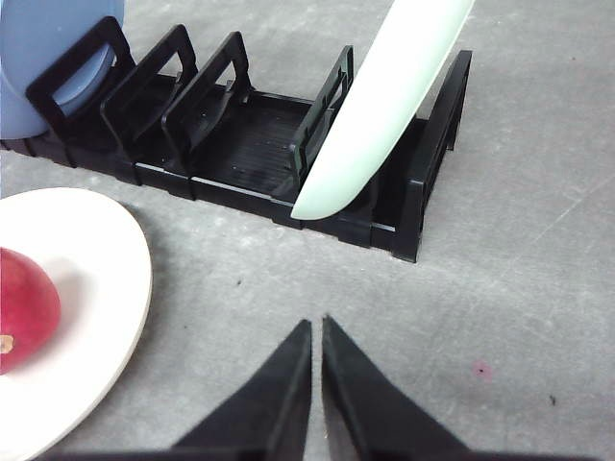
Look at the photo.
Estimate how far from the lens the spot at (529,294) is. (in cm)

26.4 centimeters

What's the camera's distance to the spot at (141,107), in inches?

14.3 inches

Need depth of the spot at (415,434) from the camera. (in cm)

7.0 centimeters

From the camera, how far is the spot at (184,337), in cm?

27.6 centimeters

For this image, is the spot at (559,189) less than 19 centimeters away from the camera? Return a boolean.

False

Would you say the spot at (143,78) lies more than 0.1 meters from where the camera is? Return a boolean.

True

